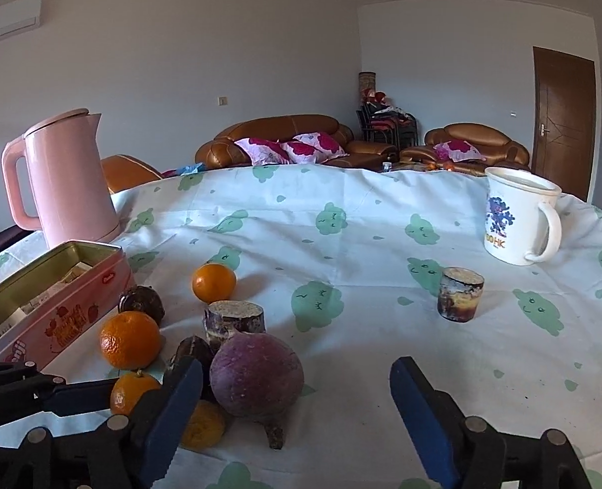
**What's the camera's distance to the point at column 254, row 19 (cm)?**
around 271.1 cm

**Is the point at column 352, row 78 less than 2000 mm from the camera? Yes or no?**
no

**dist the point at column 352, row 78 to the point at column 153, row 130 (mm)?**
around 3055 mm

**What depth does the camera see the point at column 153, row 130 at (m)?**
around 2.353 m

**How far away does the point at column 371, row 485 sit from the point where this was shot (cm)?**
around 10.9 cm

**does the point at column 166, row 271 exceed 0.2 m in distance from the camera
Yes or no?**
yes

